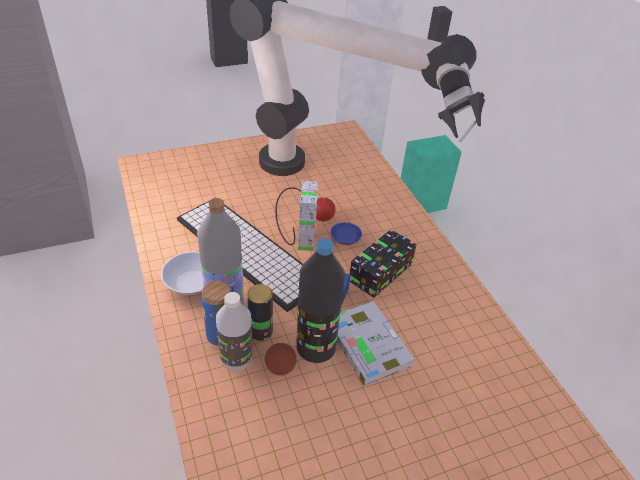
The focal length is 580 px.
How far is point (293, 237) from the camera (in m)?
1.529
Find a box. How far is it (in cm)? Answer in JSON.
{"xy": [382, 263], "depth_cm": 137.2}
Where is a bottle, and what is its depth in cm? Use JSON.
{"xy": [221, 248], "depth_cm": 115.6}
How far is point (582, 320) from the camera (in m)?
2.482
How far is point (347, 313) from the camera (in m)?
1.315
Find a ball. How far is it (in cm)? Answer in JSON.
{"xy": [280, 359], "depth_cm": 117.1}
